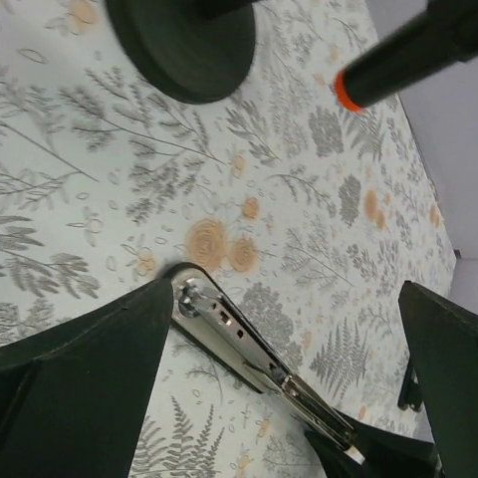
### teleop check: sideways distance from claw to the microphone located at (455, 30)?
right: 8.2 cm

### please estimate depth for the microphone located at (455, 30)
18.9 cm

